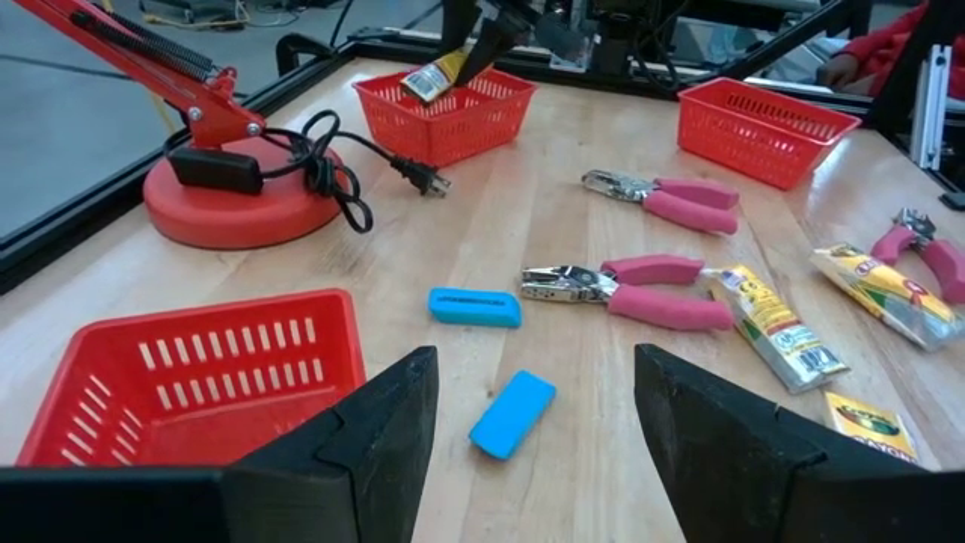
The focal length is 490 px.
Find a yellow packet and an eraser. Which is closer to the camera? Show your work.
Yellow packet: at (893, 296), depth ≈ 33.2 cm
Eraser: at (510, 417), depth ≈ 25.1 cm
Compare the depths: 25.1 < 33.2
Closer to the camera: eraser
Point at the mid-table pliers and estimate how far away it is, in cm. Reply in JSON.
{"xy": [561, 284], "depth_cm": 33.3}
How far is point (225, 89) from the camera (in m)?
0.341
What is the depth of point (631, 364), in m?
0.298
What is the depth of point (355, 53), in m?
0.709
